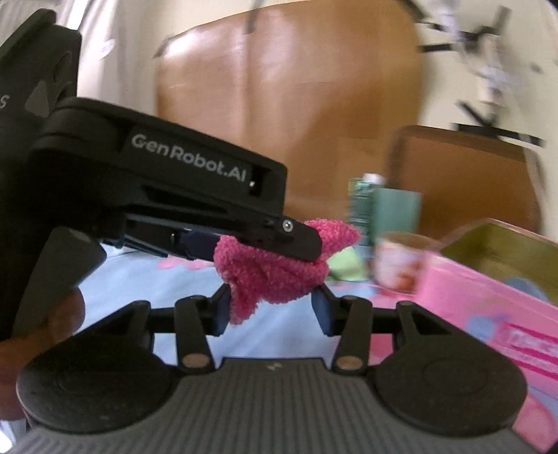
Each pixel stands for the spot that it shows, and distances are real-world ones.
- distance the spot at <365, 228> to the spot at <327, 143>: 198 mm
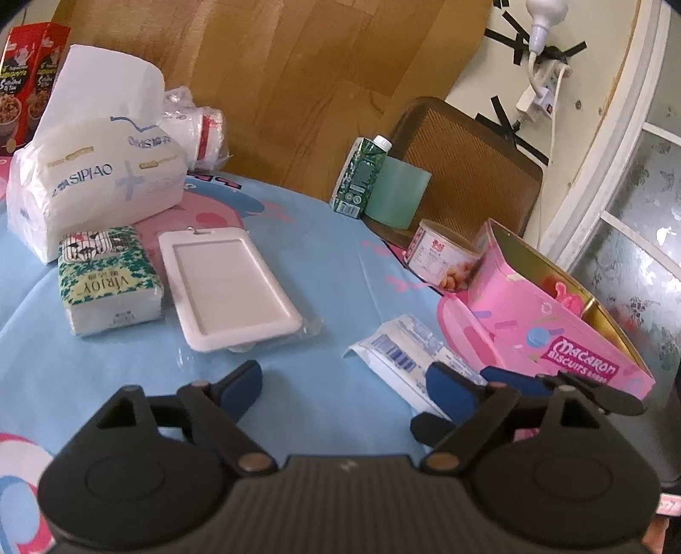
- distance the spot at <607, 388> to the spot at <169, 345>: 281 mm
